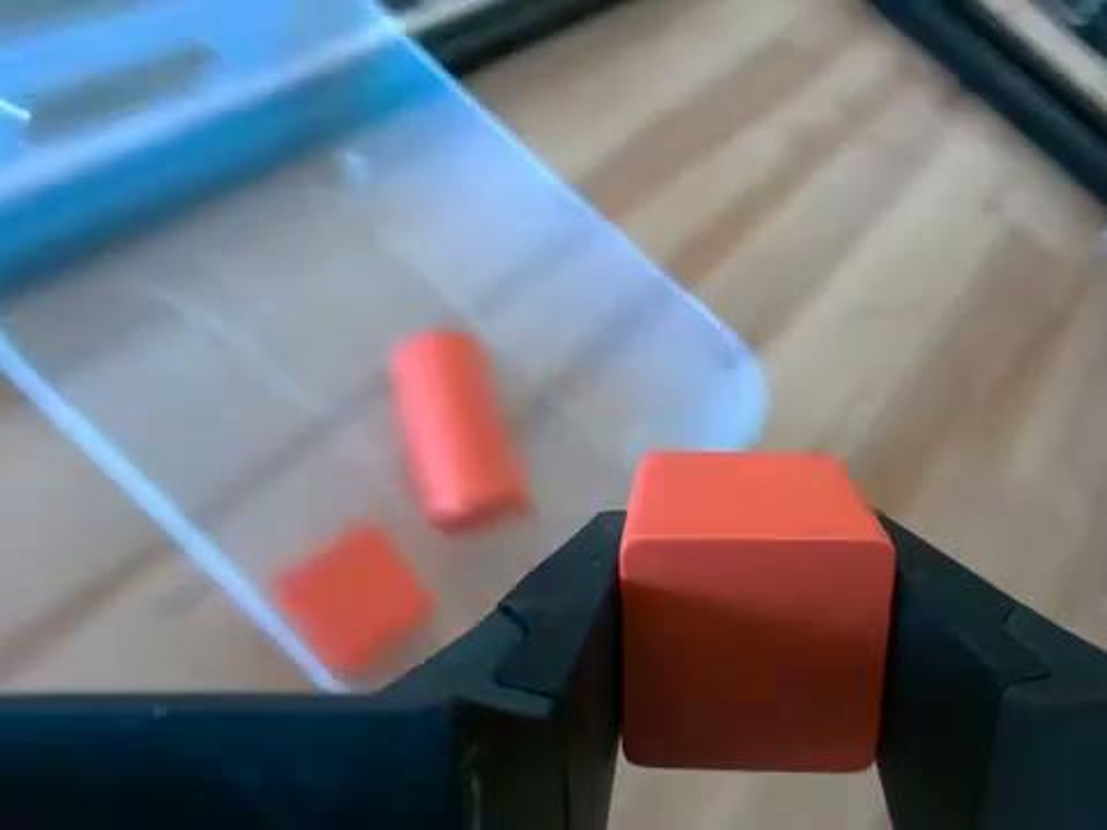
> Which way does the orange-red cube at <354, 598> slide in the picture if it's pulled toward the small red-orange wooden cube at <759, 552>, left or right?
Right.
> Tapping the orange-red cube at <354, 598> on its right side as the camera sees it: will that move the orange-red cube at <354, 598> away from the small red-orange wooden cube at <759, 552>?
Yes.
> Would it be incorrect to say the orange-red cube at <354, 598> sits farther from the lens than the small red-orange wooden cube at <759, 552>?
No.
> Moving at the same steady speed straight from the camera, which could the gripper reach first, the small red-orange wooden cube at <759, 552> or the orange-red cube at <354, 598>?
The small red-orange wooden cube.
